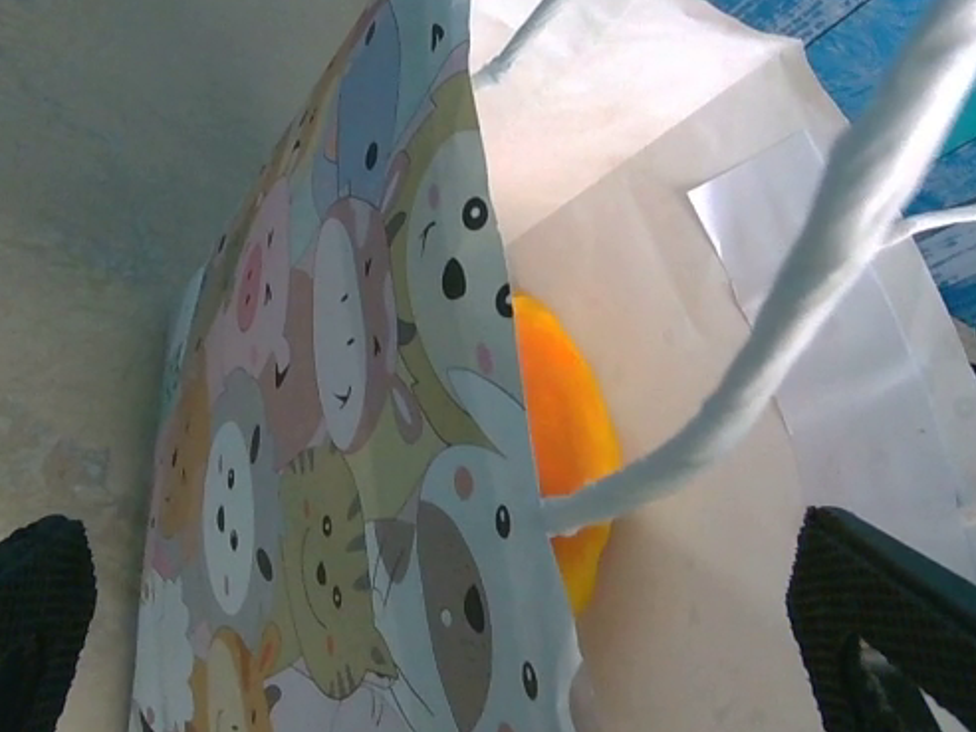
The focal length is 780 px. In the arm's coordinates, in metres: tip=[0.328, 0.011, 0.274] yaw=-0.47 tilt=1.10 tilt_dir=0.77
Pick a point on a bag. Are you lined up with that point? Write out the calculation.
Bag: pixel (356, 596)
Spot straight below the gripper: (76, 677)
Gap right in the image ≈ 0.017 m
Gap up in the image ≈ 0.004 m
Image right, in the arm's axes = (cos(yaw), sin(yaw)) = (cos(-0.47), sin(-0.47)) = (0.892, -0.453)
Image up, in the arm's axes = (-sin(yaw), cos(yaw)) = (0.453, 0.892)
Move = gap right · image right + gap up · image up = 0.017 · (0.892, -0.453) + 0.004 · (0.453, 0.892) = (0.017, -0.004) m
Target = tip + move = (0.328, 0.011) + (0.017, -0.004) = (0.345, 0.007) m
Distance to move = √(0.017² + (-0.004)²) = 0.017 m
Lined up (within 0.02 m)? 0.017 < 0.02, so yes
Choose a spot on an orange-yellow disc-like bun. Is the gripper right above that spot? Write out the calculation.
Orange-yellow disc-like bun: pixel (572, 427)
Spot straight below the gripper: (76, 677)
Gap right in the image ≈ 0.114 m
Gap up in the image ≈ 0.070 m
Image right, in the arm's axes = (cos(yaw), sin(yaw)) = (cos(-0.47), sin(-0.47)) = (0.892, -0.453)
Image up, in the arm's axes = (-sin(yaw), cos(yaw)) = (0.453, 0.892)
Move = gap right · image right + gap up · image up = 0.114 · (0.892, -0.453) + 0.070 · (0.453, 0.892) = (0.133, 0.011) m
Target = tip + move = (0.328, 0.011) + (0.133, 0.011) = (0.461, 0.022) m
Distance to move = √(0.133² + 0.011²) = 0.133 m
Lined up (within 0.02 m)? 0.133 ≥ 0.02, so no
